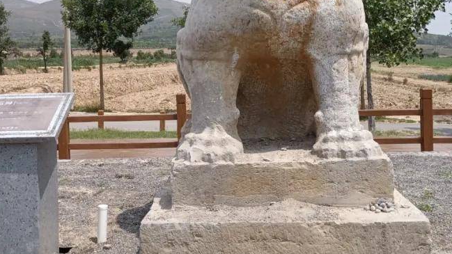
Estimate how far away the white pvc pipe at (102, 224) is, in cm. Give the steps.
Edge pixels: (103, 204), (101, 244)
Actual span ≈ 26.3 cm
Span in the image = √((103 - 101)² + (244 - 204)²) = 40 px
Focal length ≈ 580 px
Distance = focal length · actual span / span in the image = 580 · 26.3 / 40 = 381.4 cm
